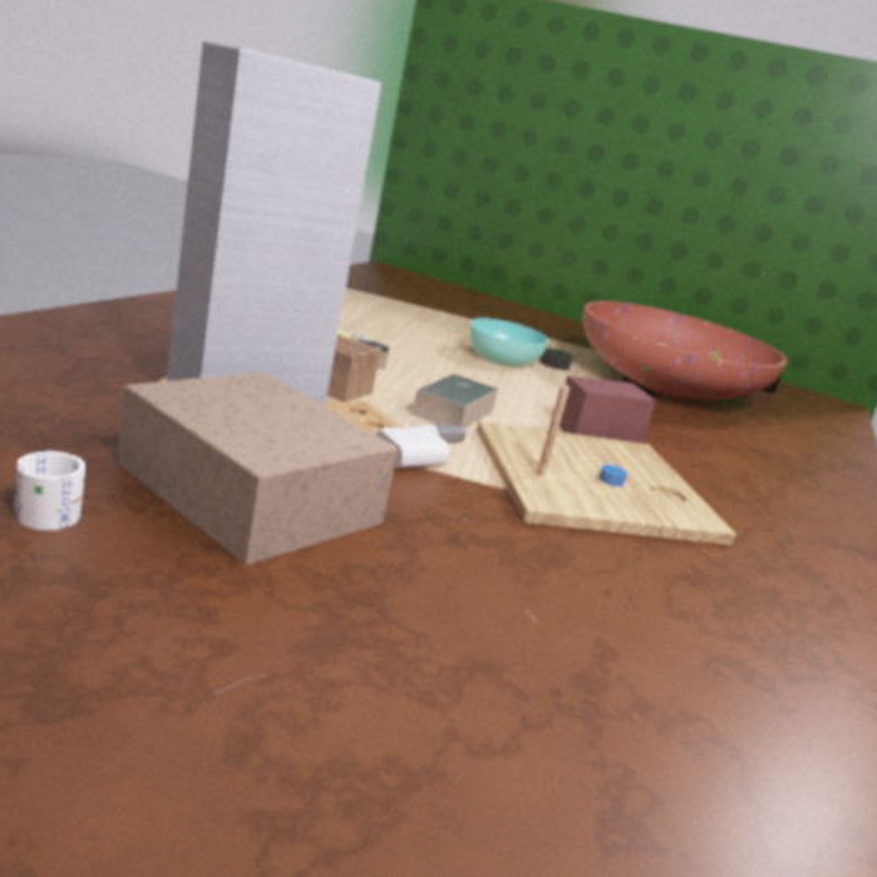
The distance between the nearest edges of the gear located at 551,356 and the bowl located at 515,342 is 0.8 cm.
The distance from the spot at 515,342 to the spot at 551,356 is 7.2 cm.
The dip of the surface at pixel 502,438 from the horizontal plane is 0 deg.
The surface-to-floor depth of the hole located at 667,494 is 0.4 cm.
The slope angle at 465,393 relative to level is 1 deg.
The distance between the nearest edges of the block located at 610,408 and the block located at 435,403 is 5.7 cm.
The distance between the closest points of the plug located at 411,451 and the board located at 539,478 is 4.0 cm.
